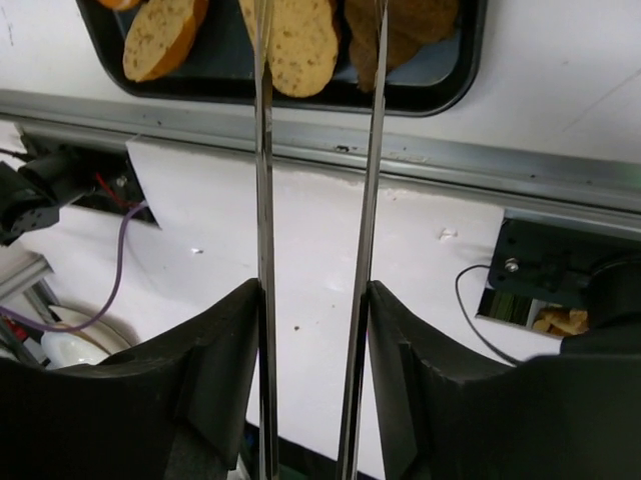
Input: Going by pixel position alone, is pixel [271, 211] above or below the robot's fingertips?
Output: Above.
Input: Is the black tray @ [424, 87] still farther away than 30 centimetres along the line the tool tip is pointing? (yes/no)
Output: No.
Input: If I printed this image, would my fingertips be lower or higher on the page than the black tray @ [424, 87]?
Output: Lower.
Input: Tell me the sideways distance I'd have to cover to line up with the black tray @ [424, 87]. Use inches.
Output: 2.8 inches right.
